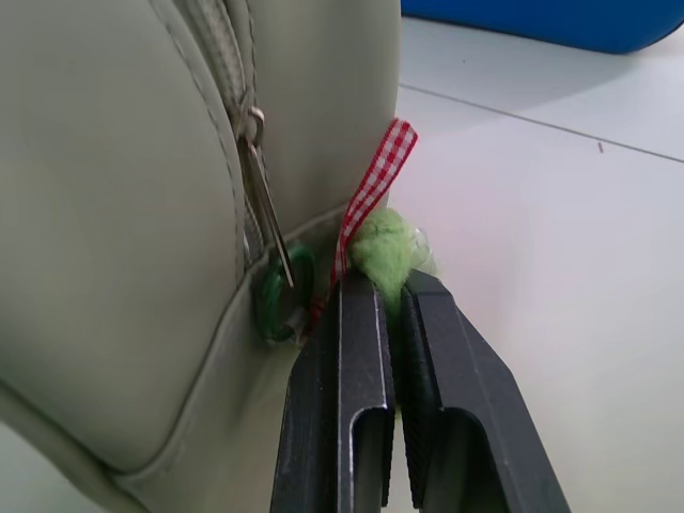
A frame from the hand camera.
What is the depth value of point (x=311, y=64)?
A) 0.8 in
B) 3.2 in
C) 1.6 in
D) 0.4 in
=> B) 3.2 in
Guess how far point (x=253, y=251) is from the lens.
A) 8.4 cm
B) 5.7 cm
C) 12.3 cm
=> A) 8.4 cm
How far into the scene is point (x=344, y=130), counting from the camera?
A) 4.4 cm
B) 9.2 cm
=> B) 9.2 cm
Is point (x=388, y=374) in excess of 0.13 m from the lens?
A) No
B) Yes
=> A) No
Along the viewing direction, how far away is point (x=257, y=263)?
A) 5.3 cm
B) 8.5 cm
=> B) 8.5 cm
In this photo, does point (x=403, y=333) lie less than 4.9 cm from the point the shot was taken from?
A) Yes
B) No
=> B) No
